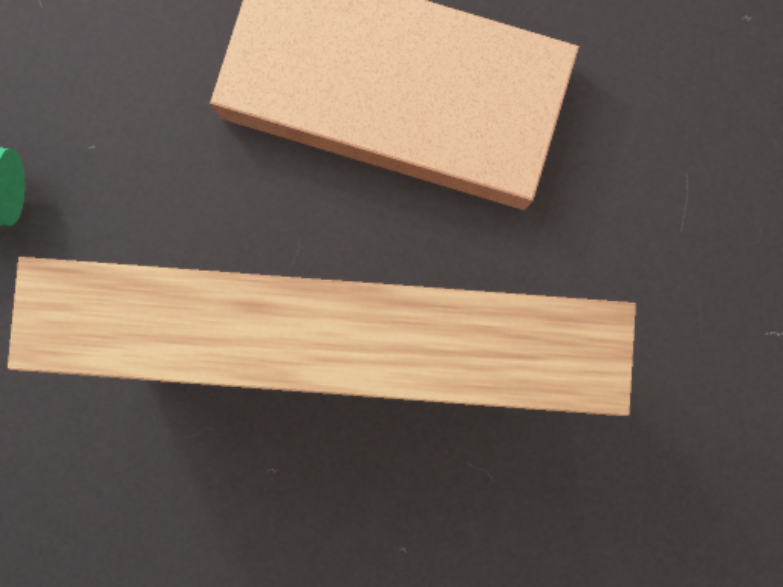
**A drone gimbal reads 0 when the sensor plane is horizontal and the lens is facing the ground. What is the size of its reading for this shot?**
Approximately 4 deg.

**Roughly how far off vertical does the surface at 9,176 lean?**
Approximately 0 deg.

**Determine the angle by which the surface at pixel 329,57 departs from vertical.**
Approximately 90 deg.

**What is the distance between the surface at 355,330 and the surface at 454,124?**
Approximately 15cm.

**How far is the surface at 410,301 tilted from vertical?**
Approximately 90 deg.

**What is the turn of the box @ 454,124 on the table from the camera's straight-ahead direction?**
Approximately 73 deg.

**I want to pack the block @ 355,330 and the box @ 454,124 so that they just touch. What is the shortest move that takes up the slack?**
Approximately 5cm.

